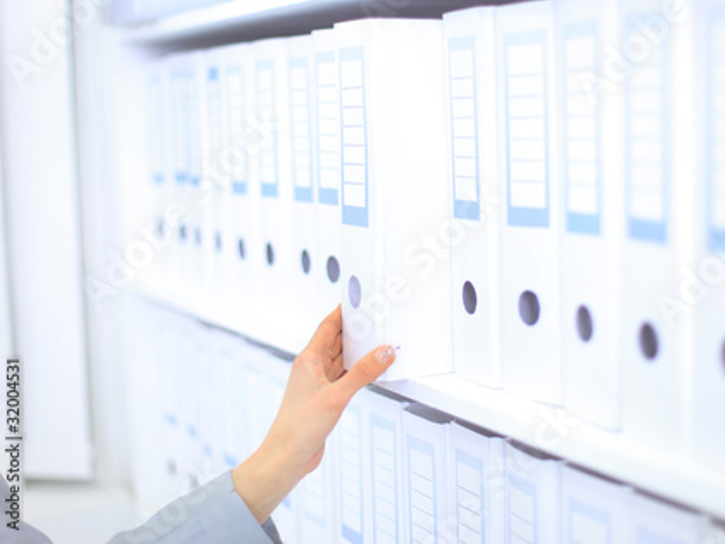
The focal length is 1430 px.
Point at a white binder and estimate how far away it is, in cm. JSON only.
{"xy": [475, 190], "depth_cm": 124.2}
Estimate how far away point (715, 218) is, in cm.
101.6
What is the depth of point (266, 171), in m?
1.577
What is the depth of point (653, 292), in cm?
106.7
